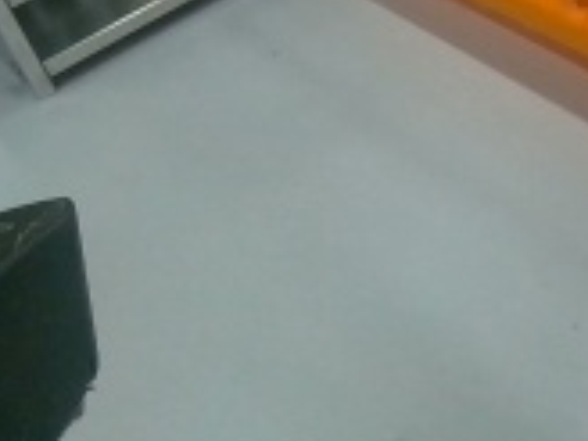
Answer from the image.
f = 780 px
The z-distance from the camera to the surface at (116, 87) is 0.299 m.
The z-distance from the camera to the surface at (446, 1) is 0.296 m.
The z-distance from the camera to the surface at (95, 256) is 0.244 m.
